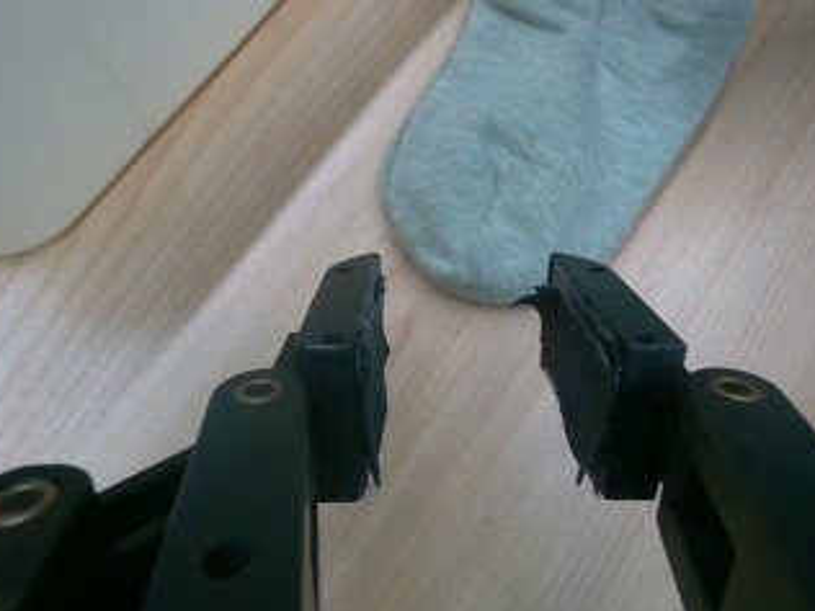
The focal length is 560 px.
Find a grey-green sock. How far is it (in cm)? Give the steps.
Location: (555, 114)
Edge pixels: (450, 59), (655, 179)
Size in the image = sqrt((655 - 450)**2 + (179 - 59)**2) = 238 px
True size ~ 7.1 cm
Depth = focal length * true size / size in the image = 560 * 7.1 / 238 = 16.7 cm
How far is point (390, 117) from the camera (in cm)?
17.3
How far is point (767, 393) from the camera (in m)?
0.073
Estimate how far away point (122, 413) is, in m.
0.146
